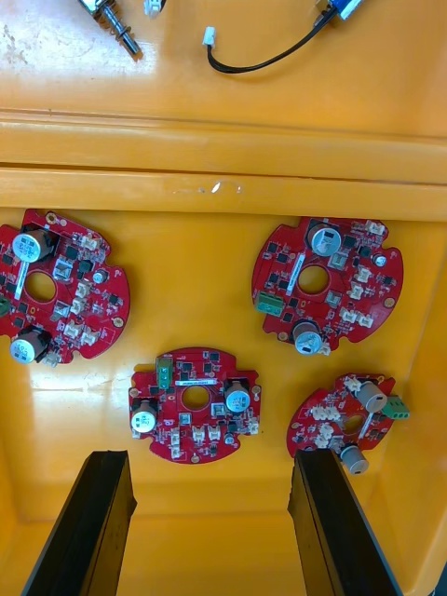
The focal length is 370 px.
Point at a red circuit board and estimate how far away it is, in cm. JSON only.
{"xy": [214, 371], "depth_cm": 25.0}
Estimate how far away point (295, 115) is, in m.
0.20
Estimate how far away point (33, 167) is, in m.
0.14
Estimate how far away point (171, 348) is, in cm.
24.6
